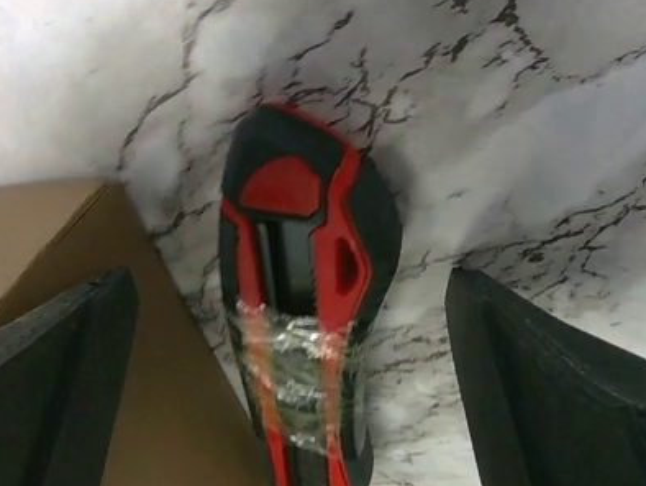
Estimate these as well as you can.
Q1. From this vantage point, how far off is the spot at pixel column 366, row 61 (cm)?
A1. Depth: 12cm.

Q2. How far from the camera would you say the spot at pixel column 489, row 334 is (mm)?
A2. Depth: 118mm.

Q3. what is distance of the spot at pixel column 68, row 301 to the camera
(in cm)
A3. Roughly 12cm.

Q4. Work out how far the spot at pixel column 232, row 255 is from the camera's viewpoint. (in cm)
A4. The spot at pixel column 232, row 255 sits about 15cm away.

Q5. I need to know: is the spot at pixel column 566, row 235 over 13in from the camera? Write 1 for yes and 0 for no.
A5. 0

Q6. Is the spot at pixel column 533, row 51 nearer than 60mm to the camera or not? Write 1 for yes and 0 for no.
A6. 0

